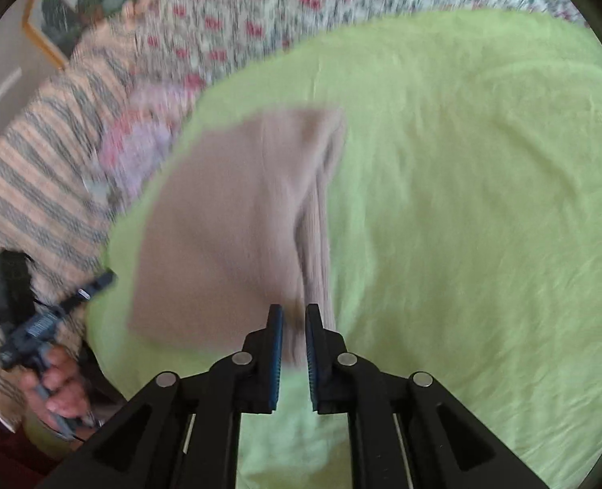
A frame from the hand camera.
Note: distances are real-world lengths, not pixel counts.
Distance from the point at (332, 191) to the point at (111, 296)? 44.7 centimetres
Using depth, how far is the point at (441, 132) from the point at (355, 279)? 18.3 centimetres
Checking: how far is the point at (246, 393) from my camera right now? 6.9 centimetres
Let me know the depth of the point at (453, 187). 17.5 centimetres
Can you tell me whether the point at (264, 105) or the point at (441, 132) is closer to the camera? the point at (441, 132)
Now determine: the point at (111, 296) or the point at (332, 191), which is farther from the camera? the point at (111, 296)
Quick one: depth of the point at (355, 279)? 18.8 centimetres
Estimate the true distance between the point at (453, 187) and the point at (264, 105). 36.4 centimetres
